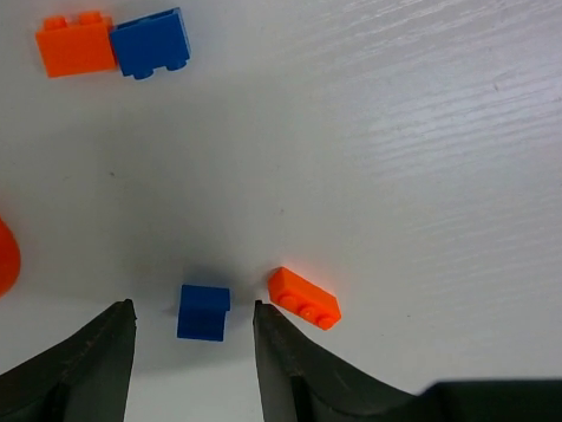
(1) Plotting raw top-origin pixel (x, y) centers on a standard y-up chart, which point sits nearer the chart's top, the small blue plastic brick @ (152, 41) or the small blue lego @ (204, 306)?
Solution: the small blue lego
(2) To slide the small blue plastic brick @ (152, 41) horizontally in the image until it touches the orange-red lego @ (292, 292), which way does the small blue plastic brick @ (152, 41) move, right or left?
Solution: right
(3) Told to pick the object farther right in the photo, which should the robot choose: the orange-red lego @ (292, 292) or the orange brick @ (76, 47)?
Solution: the orange-red lego
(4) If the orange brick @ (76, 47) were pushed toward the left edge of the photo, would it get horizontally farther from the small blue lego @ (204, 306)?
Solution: yes
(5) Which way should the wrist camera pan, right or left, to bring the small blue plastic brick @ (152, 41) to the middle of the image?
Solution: left
